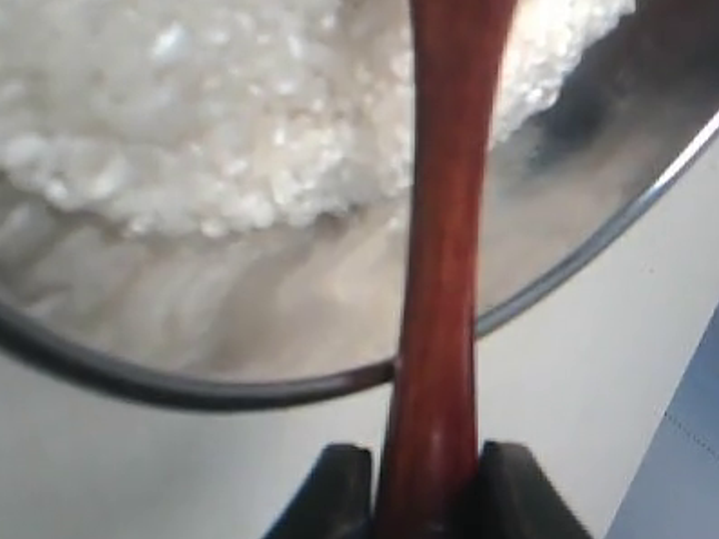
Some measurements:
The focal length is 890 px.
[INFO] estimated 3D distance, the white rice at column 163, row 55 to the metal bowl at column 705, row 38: 8.9 cm
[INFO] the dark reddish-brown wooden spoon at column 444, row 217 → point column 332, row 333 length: 2.2 cm
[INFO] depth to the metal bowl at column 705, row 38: 13.6 cm
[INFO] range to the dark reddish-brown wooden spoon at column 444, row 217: 9.8 cm
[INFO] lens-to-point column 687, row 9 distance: 13.6 cm
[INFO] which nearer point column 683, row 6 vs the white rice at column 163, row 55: the white rice at column 163, row 55
